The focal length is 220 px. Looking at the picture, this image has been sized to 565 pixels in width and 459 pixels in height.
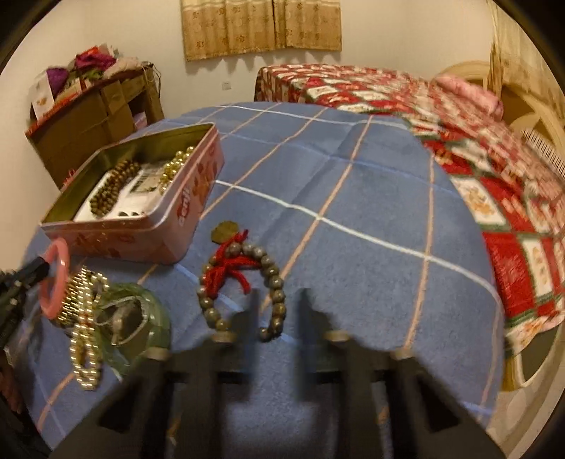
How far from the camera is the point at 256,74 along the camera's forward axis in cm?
167.5

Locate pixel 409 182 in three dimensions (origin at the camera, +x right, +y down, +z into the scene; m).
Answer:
(0.131, -0.058, 0.178)

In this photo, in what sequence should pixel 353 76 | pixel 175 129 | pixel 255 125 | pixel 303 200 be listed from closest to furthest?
1. pixel 303 200
2. pixel 175 129
3. pixel 255 125
4. pixel 353 76

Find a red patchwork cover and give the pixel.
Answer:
(494,170)

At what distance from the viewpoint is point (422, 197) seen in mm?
164

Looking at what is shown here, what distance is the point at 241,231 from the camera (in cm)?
16.6

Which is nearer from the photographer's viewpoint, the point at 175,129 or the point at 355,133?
the point at 175,129

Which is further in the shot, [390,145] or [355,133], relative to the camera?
[355,133]

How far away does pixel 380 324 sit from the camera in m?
0.108

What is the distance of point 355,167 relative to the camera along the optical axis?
20.4cm

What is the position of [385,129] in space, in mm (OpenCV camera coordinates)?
(140, -142, 223)

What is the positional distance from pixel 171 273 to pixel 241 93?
226.3cm

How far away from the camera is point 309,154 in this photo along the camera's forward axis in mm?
229

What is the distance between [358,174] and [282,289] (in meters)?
0.139

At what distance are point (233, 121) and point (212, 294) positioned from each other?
28.7 cm

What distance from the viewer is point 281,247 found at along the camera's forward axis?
153 mm

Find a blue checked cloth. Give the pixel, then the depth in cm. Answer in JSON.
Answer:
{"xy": [353, 184], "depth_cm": 18.9}

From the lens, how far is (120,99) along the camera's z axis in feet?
2.621
